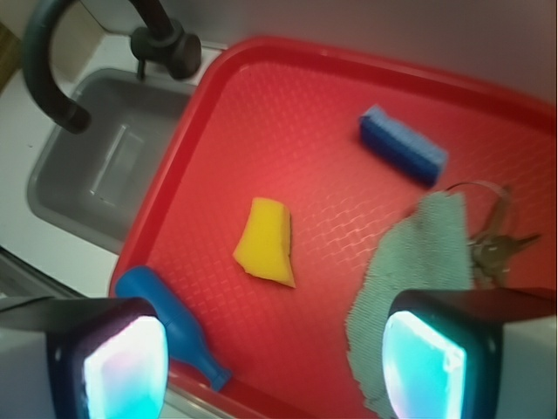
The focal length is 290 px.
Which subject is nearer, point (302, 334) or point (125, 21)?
point (302, 334)

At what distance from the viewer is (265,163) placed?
0.249m

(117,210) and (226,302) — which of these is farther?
(117,210)

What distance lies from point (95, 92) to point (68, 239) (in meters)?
0.165

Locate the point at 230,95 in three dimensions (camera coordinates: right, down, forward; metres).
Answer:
(-0.033, -0.112, 0.270)

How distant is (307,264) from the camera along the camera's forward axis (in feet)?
0.740

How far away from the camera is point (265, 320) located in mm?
223

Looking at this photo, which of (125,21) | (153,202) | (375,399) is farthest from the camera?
(125,21)

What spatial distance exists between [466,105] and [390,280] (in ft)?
0.529

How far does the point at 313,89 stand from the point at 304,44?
0.145 ft

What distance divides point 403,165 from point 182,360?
8.76 inches

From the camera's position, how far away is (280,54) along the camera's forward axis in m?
0.264

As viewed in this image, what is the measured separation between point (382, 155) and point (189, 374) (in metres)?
0.228

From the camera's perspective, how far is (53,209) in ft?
0.943

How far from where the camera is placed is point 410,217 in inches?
8.21

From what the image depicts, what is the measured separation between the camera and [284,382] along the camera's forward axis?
0.212 m

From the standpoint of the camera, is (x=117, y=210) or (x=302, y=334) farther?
(x=117, y=210)

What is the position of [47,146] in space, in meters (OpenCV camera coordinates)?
(-0.243, -0.075, 0.304)

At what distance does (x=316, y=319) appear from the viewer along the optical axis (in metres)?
0.216

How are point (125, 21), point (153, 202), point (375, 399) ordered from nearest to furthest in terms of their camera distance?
point (375, 399) → point (153, 202) → point (125, 21)

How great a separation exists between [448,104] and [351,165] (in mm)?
99

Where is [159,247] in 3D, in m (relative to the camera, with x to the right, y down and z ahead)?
(-0.093, 0.030, 0.250)

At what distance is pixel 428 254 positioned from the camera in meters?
0.194
